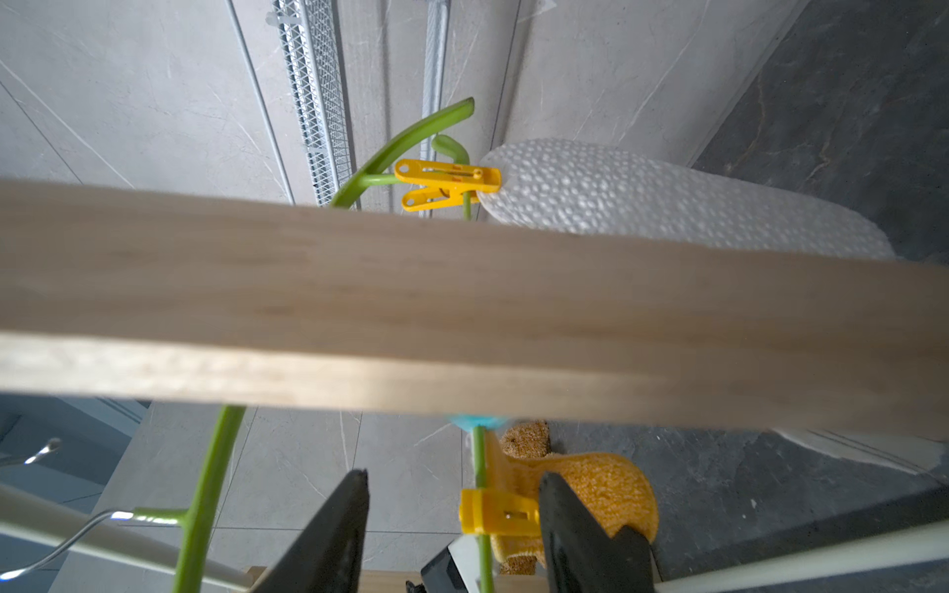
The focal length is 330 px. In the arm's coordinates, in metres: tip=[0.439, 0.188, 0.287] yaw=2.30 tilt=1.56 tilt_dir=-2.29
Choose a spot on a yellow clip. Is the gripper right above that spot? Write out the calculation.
Yellow clip: pixel (498, 522)
Where the gripper would land: right of the picture
Offset right in the picture ~ -0.044 m
Offset up in the picture ~ 0.012 m
Picture right, in the arm's axes = (cos(yaw), sin(yaw)) = (cos(2.30), sin(2.30)) = (-0.666, 0.746)
Picture up, in the arm's axes = (-sin(yaw), cos(yaw)) = (-0.746, -0.666)
Move = offset right * picture right + offset up * picture up = -0.044 * (-0.666, 0.746) + 0.012 * (-0.746, -0.666) = (0.020, -0.041) m
New position = tip + move = (0.439, 0.188) + (0.020, -0.041) = (0.459, 0.147) m
Distance to move = sqrt(0.020**2 + (-0.041)**2) = 0.046 m
Lined up (within 0.02 m)? 0.046 >= 0.02, so no
